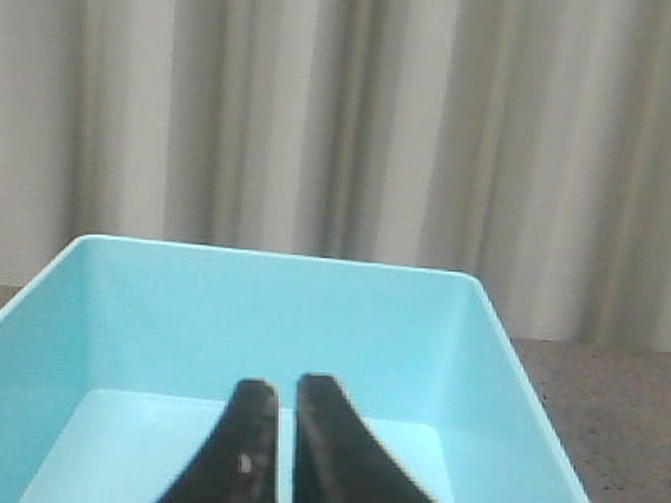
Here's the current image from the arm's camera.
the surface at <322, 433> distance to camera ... 0.093m
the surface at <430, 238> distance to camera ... 0.677m
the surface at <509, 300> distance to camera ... 0.711m
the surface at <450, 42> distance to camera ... 0.629m
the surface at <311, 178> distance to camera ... 0.651m
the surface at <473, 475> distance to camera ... 0.418m
